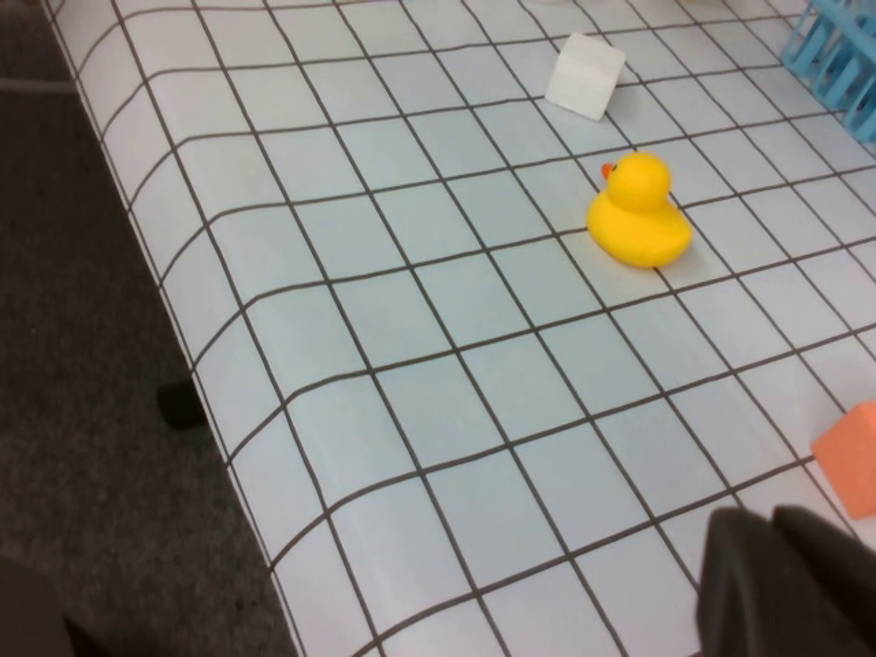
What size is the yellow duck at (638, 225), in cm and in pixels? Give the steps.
Physical size ≈ 5.1 cm
Endpoints: (615, 166), (654, 266)
Size in the image = sqrt((654 - 615)^2 + (266 - 166)^2) = 107 px
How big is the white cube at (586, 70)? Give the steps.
Physical size ≈ 4.0 cm
Endpoints: (570, 110), (599, 41)
Size in the image = sqrt((599 - 570)^2 + (110 - 41)^2) = 75 px
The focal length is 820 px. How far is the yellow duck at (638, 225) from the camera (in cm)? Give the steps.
Distance = focal length * physical size / size in the image = 820 * 5.1 / 107 = 39.1 cm
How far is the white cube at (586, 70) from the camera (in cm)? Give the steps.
Distance = focal length * physical size / size in the image = 820 * 4.0 / 75 = 43.7 cm
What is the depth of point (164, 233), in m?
0.379
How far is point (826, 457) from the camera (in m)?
0.350
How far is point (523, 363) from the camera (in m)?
0.355
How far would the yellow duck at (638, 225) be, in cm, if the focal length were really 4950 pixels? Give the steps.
Distance = focal length * physical size / size in the image = 4950 * 5.1 / 107 = 235.9 cm
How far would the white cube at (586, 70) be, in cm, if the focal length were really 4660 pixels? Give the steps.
Distance = focal length * physical size / size in the image = 4660 * 4.0 / 75 = 248.5 cm
